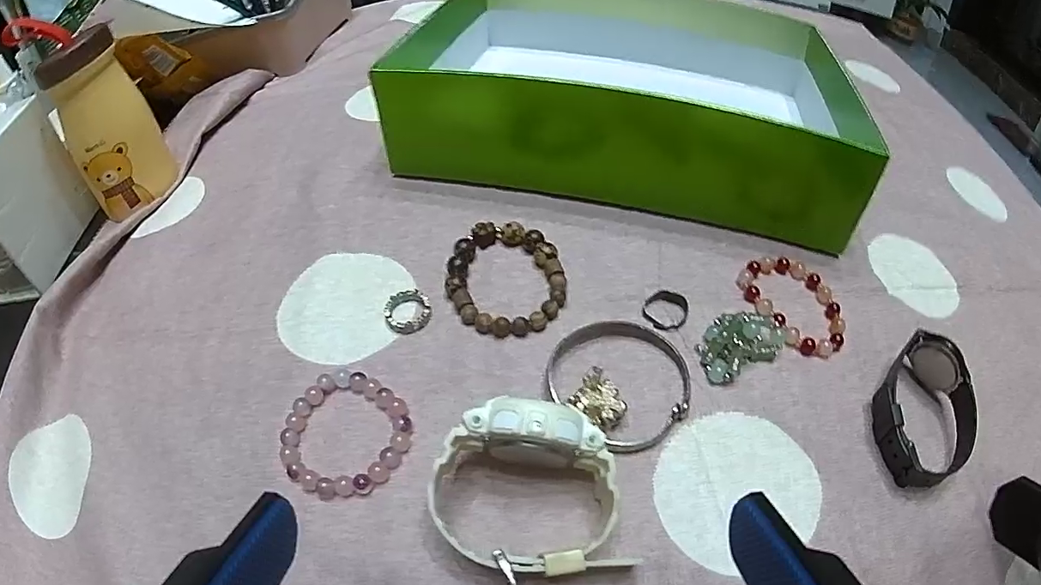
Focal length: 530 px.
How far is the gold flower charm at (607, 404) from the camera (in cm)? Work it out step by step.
Real size: about 2.1 cm
Endpoints: (581, 383), (623, 416)
Apparent size = sqrt((623 - 581)^2 + (416 - 383)^2) = 53 px
Distance from the camera = focal length * real size / apparent size = 530 * 2.1 / 53 = 21.0 cm
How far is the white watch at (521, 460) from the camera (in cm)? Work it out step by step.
Real size: about 5.8 cm
Endpoints: (512, 397), (539, 574)
Apparent size = sqrt((539 - 512)^2 + (574 - 397)^2) = 179 px
Distance from the camera = focal length * real size / apparent size = 530 * 5.8 / 179 = 17.2 cm
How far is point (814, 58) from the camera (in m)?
0.311
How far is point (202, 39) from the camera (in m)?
0.351
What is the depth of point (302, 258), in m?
0.267
